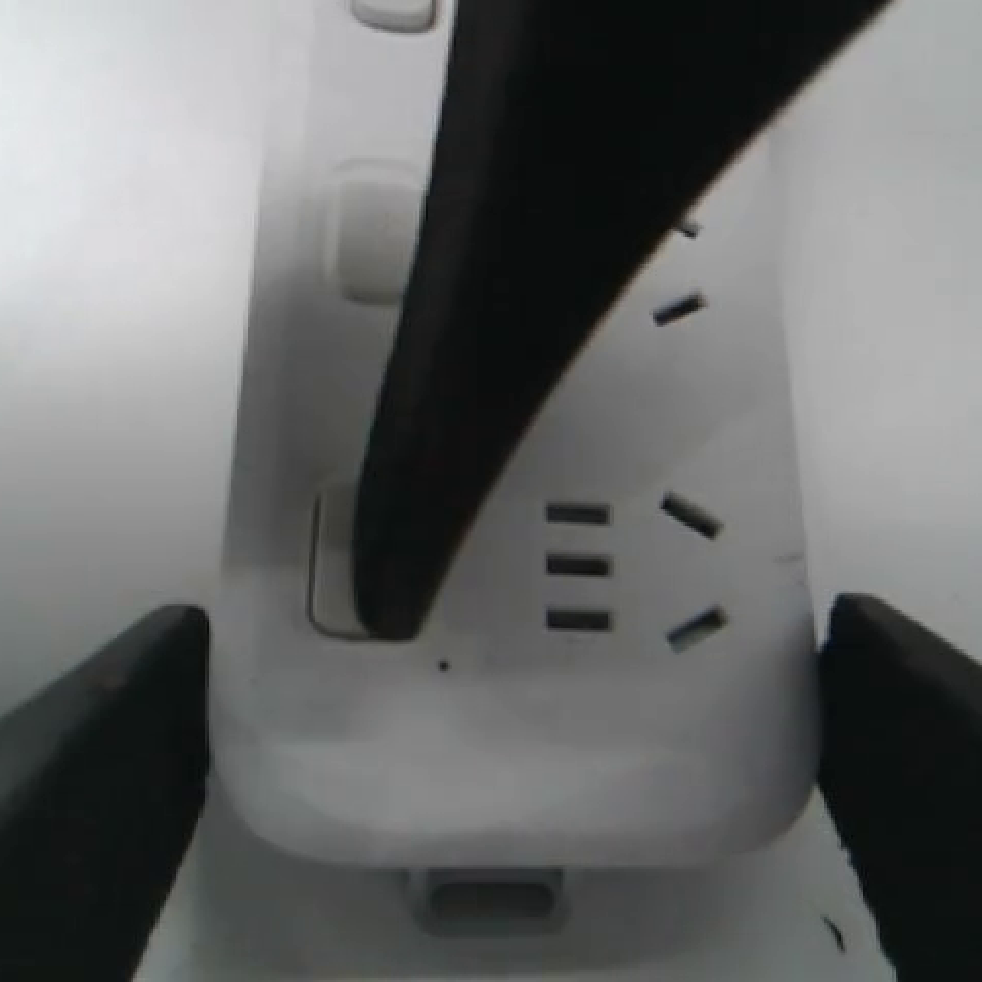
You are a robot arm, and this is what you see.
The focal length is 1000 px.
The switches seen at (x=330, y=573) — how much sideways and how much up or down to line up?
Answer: Left by 0.021 metres, up by 0.018 metres.
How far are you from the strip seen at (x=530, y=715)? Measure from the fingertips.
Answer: About 0.008 metres.
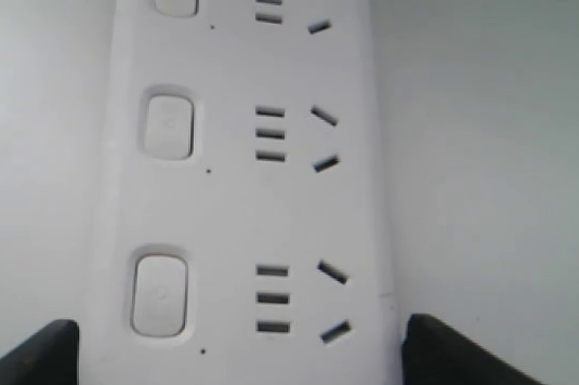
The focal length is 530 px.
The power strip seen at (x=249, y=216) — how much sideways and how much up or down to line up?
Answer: Right by 0.001 metres, up by 0.032 metres.
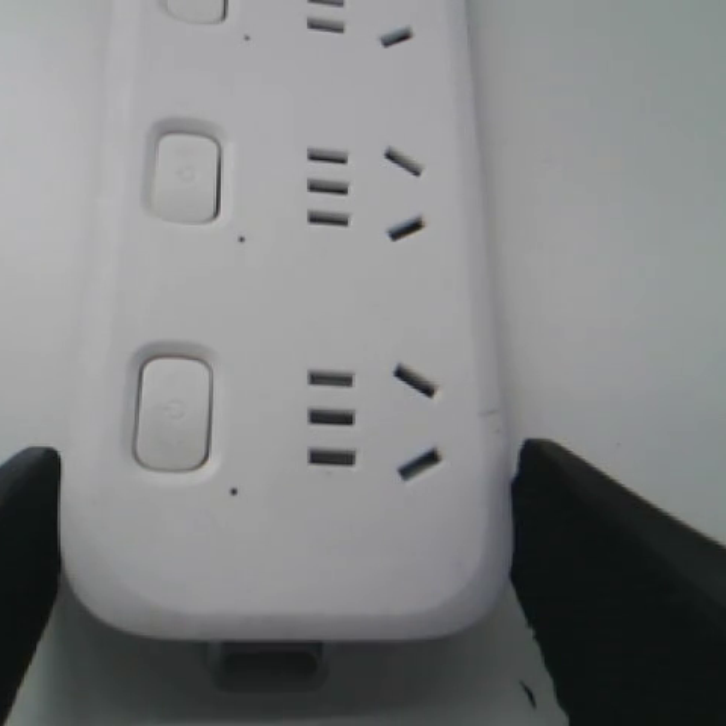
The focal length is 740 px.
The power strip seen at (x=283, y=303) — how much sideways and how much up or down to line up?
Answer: Left by 0.001 metres, up by 0.032 metres.
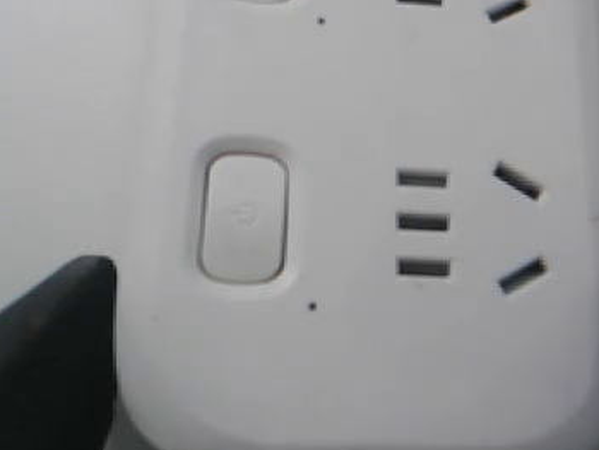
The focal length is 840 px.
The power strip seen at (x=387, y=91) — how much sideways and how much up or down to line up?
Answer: Right by 0.002 metres, up by 0.032 metres.
